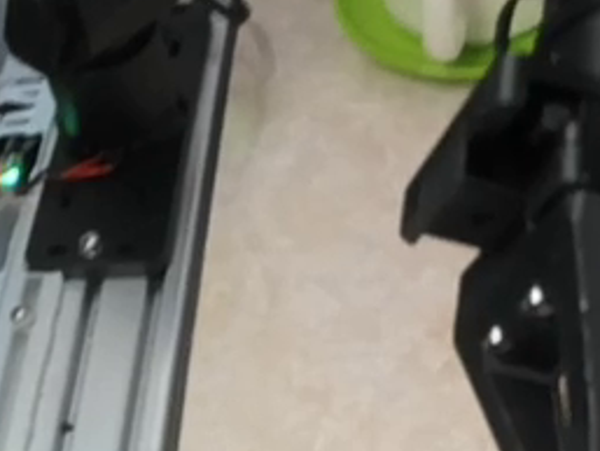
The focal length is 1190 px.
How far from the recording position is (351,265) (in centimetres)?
55.3

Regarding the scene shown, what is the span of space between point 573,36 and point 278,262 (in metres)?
0.311

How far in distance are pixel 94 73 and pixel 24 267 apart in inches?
3.92

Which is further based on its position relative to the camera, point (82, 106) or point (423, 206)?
point (82, 106)

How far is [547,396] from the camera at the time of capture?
246 millimetres

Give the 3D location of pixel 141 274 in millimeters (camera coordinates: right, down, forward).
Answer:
(-75, 23, 563)

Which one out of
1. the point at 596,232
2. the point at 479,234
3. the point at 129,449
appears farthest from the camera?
the point at 129,449

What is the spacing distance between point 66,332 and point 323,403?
0.421 ft

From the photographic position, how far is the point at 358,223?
0.570 meters

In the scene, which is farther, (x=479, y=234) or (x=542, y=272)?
(x=479, y=234)

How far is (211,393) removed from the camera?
51.5 centimetres

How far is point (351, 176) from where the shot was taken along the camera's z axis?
0.592 metres

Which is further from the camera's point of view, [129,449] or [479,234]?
[129,449]

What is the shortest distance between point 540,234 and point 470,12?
39.6 centimetres

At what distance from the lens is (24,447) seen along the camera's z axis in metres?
0.506

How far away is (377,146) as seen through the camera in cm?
60.4

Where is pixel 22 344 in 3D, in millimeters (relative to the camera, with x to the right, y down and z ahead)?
(-128, 54, 546)

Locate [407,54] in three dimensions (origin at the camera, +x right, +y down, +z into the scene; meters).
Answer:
(0.057, -0.091, 0.629)

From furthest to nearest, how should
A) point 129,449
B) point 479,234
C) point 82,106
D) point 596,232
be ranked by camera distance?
point 82,106 > point 129,449 > point 479,234 > point 596,232

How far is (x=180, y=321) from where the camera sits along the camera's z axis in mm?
544

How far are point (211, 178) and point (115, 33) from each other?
10.7cm

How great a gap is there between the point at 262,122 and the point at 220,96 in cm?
3.4

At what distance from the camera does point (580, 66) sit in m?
0.256
